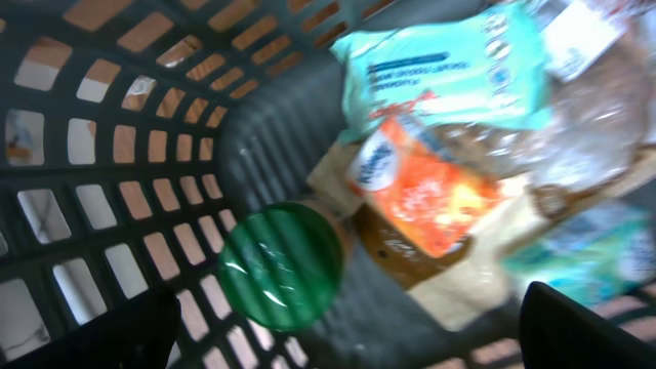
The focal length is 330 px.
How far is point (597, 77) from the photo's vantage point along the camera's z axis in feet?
0.631

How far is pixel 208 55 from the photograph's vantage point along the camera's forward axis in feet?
0.597

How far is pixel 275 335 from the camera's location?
0.229 m

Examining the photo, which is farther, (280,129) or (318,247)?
(280,129)

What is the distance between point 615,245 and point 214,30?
245mm

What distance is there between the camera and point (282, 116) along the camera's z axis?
0.254 m

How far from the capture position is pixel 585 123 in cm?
19.6

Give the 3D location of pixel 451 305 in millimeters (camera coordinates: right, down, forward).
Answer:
(86, 84, 233)

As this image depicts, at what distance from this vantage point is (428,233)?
18.5 cm

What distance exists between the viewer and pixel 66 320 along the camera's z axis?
0.126 meters

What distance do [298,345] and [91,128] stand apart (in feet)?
0.636

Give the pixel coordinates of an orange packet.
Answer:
[425,195]

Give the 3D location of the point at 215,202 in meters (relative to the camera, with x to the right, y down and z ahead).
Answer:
(-0.081, 0.012, 0.238)

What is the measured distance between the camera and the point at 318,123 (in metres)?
0.249

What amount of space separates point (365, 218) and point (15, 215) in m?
0.182

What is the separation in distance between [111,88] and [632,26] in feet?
0.929

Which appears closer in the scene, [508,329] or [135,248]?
[135,248]

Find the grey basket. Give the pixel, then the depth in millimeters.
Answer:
(122, 195), 170 millimeters

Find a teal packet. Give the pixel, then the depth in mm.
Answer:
(441, 67), 194 mm

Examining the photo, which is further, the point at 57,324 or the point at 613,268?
the point at 613,268

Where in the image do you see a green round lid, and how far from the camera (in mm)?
(282, 263), 173 mm
